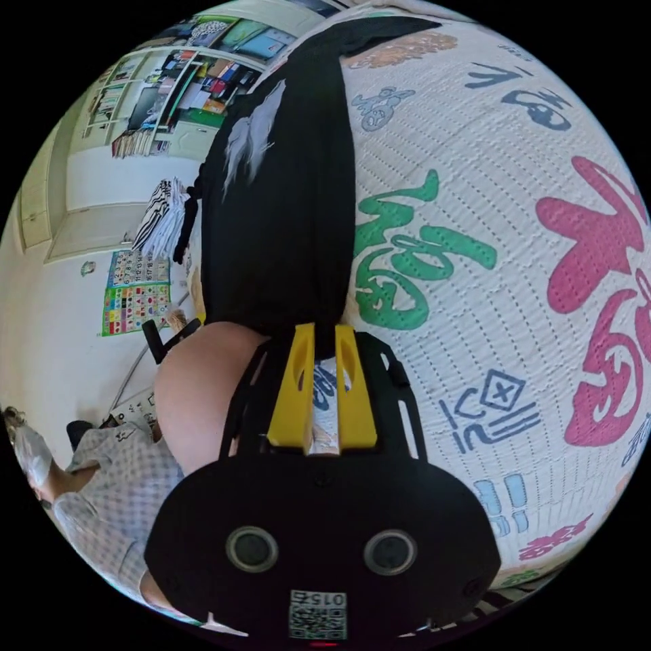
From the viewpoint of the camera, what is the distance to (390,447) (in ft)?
0.183

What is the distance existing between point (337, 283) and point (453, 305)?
0.083m

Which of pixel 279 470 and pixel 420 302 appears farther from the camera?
pixel 420 302

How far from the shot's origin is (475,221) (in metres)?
0.072

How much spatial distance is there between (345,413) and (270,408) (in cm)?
2.9

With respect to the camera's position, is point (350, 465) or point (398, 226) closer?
point (350, 465)

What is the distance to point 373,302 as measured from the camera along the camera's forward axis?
12.5 cm

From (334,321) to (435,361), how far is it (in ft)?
0.264

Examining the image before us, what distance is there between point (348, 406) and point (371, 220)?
0.373ft

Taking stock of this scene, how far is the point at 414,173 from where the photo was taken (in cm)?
8.7

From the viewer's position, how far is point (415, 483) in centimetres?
4.1

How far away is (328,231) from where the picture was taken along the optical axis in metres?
0.138

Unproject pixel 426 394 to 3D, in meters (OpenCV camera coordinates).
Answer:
(0.065, 0.040, 0.107)

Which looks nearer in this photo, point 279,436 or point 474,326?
point 279,436

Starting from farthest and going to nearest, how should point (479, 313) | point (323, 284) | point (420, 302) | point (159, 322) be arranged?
point (159, 322) → point (323, 284) → point (420, 302) → point (479, 313)

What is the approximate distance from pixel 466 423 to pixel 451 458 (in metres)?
0.032

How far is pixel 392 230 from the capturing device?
0.346ft

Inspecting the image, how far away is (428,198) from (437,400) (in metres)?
0.122

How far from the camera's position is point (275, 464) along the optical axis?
0.155 ft

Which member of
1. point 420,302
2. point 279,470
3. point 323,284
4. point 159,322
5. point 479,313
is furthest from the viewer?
point 159,322

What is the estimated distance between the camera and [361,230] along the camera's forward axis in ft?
0.393

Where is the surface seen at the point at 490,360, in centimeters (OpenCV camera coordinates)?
(9.0, 1.6, 7.9)

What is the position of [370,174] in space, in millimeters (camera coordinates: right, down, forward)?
(33, -110, 106)
